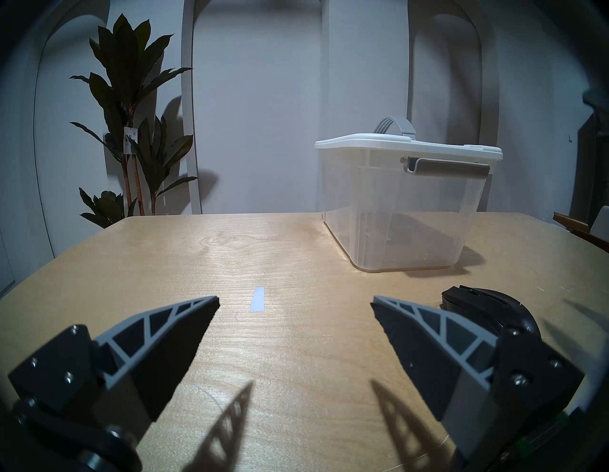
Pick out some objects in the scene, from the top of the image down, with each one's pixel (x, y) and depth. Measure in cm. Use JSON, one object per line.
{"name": "green potted plant", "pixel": [125, 56], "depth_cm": 76.8}
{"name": "white paper piece", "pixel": [131, 132], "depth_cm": 97.1}
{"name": "clear plastic storage box", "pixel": [390, 202], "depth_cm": 26.7}
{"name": "white paper piece", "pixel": [257, 304], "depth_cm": 24.1}
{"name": "black computer mouse", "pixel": [495, 311], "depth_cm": 16.9}

